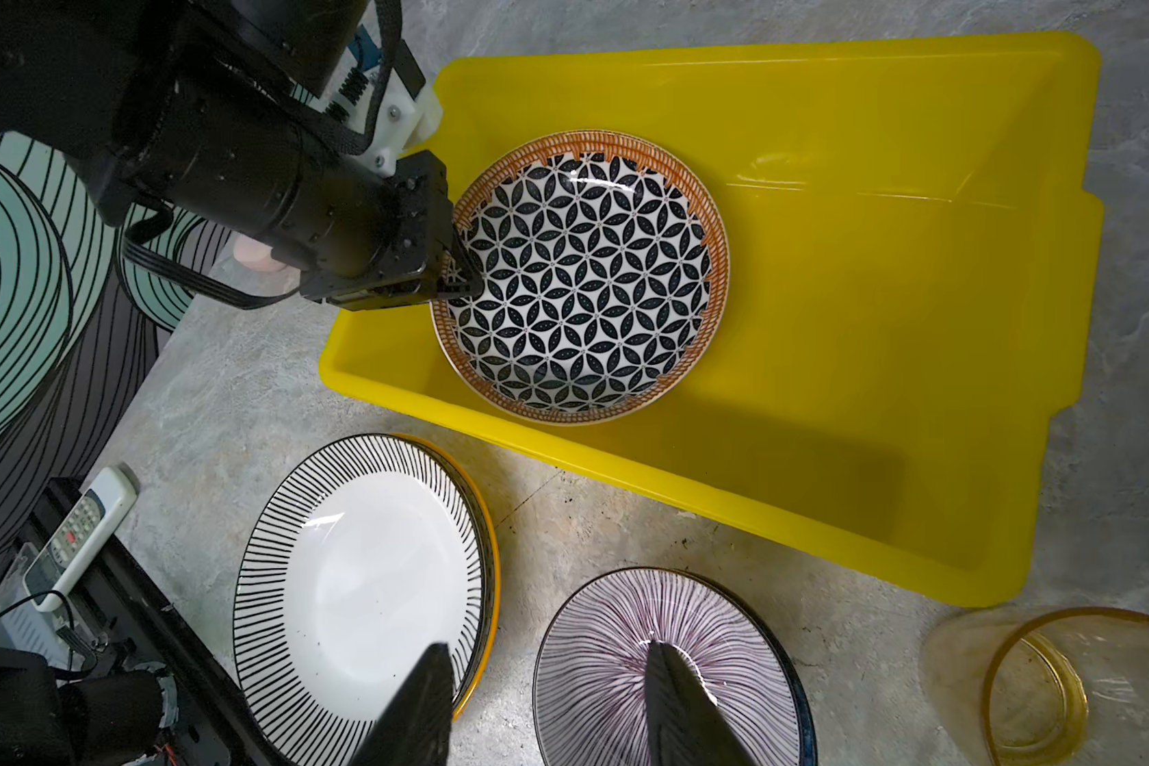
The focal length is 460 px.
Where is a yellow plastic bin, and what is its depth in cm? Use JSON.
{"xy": [848, 432], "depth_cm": 27.7}
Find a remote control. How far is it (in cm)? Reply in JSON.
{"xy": [59, 566], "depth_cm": 45.4}
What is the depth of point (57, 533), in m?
0.467
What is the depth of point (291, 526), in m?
0.363
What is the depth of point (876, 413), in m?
0.275
